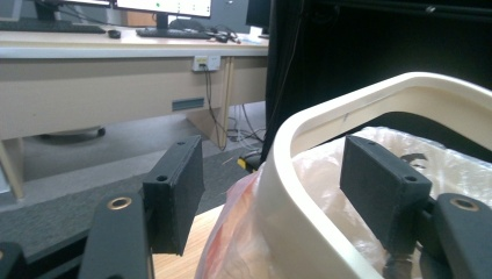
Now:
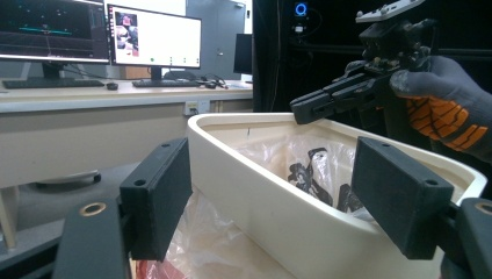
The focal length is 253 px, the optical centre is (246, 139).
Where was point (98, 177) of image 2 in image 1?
[102, 130]
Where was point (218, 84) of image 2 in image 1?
[230, 37]
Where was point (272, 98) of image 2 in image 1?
[289, 56]
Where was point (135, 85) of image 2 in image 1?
[139, 34]
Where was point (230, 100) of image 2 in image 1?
[242, 57]
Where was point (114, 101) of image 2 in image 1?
[117, 52]
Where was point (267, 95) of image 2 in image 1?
[284, 54]
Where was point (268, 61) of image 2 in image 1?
[289, 14]
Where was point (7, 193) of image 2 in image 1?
[10, 143]
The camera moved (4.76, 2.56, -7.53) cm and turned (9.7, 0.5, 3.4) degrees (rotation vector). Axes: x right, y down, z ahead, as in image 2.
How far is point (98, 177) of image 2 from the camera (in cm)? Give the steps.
Match in image 1: (102, 130)
Lens distortion: small
With the camera's turn undone = (102, 130) rotated by (-9.7, -0.5, -3.4) degrees = (98, 182)
Shift in y = 182 - 177 = 5 px, too small to triangulate
Depth ~ 181.6 cm
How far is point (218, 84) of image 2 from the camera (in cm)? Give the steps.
Match in image 1: (230, 37)
Lens distortion: small
With the camera's turn undone = (230, 37) rotated by (-9.7, -0.5, -3.4) degrees = (224, 85)
Shift in x = 224 - 218 = 6 px, too small to triangulate
Depth ~ 183.2 cm
